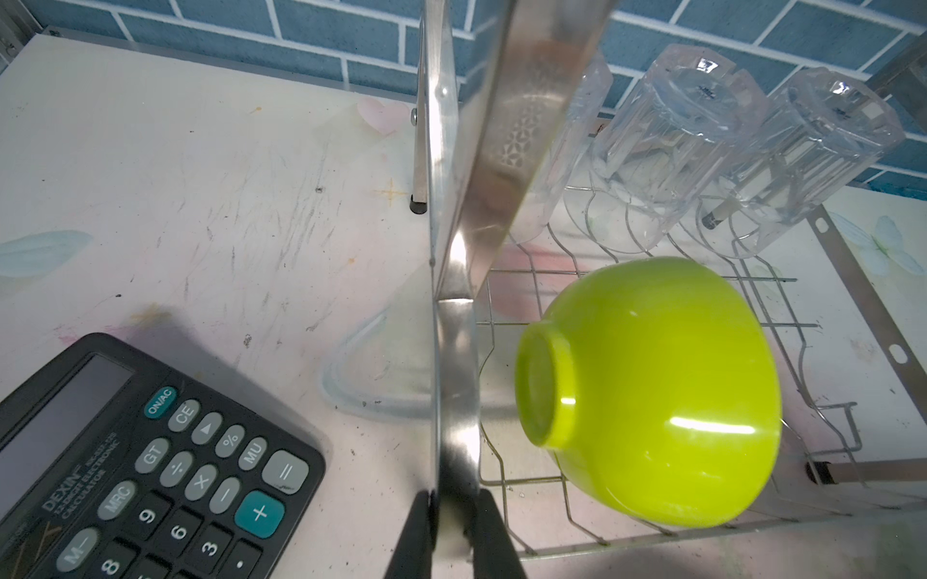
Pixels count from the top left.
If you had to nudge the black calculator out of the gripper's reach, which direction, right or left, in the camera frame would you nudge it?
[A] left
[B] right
A
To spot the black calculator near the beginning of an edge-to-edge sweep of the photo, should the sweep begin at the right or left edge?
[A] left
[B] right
A
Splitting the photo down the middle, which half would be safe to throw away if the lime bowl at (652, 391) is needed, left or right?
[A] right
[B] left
B
